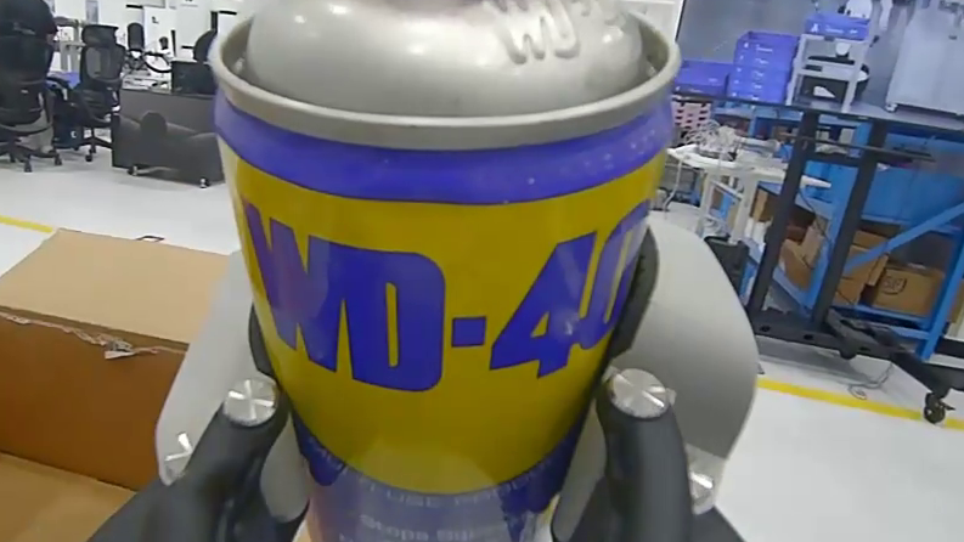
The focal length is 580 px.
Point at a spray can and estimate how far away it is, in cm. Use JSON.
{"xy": [444, 113], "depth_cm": 6.3}
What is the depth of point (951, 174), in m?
2.419
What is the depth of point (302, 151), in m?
0.067
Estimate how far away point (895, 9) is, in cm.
198.2
